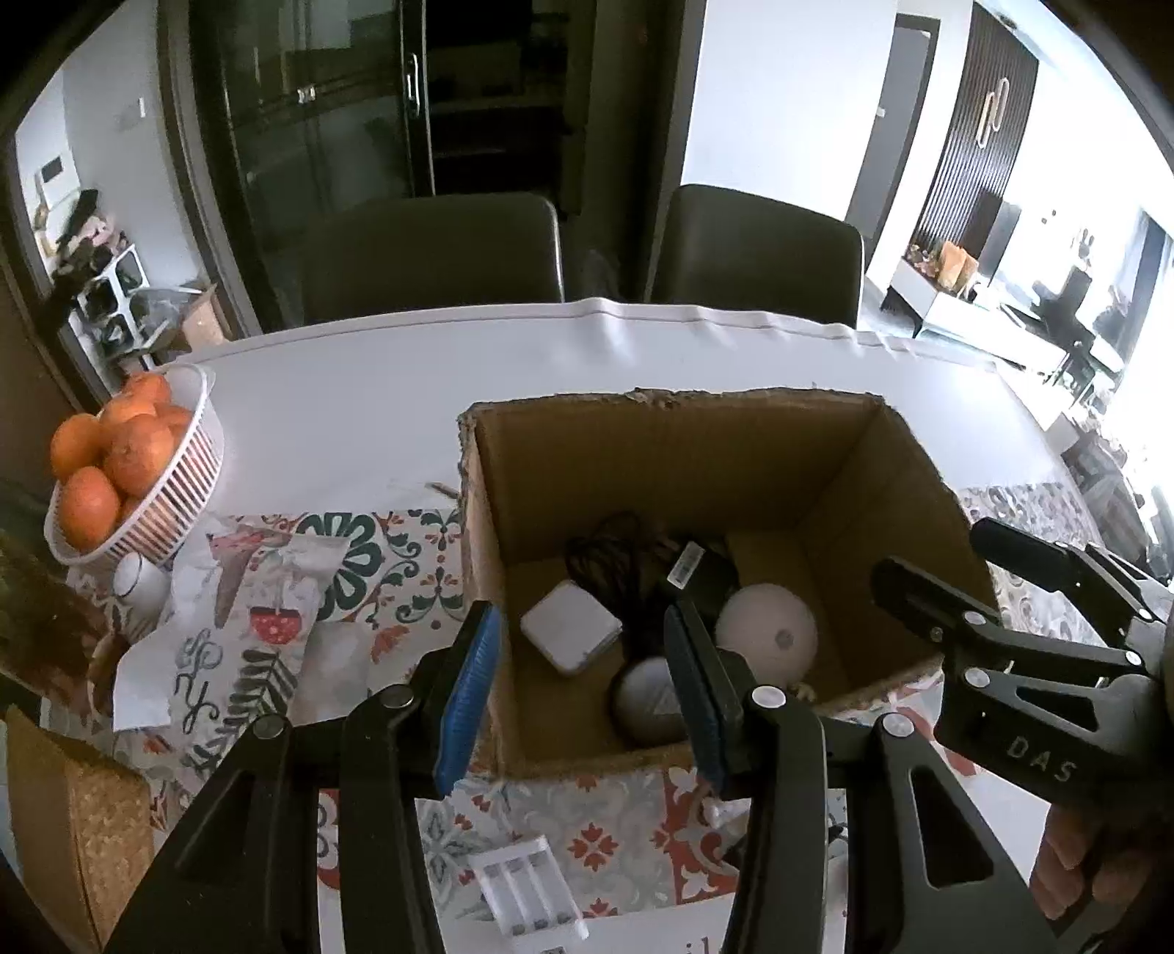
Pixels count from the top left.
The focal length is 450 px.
[request] Hey, how wide's the white square power adapter? Use cm.
[reply] 4.3 centimeters
[request] In this picture, how far from the camera is the cardboard box located at (813, 485)? Use cm.
[reply] 27.5 centimeters
[request] Could you estimate how far the white square power adapter is from the camera? Use cm.
[reply] 24.5 centimeters
[request] What distance separates the patterned cloth located at (633, 842) from the camera? Use cm.
[reply] 20.9 centimeters
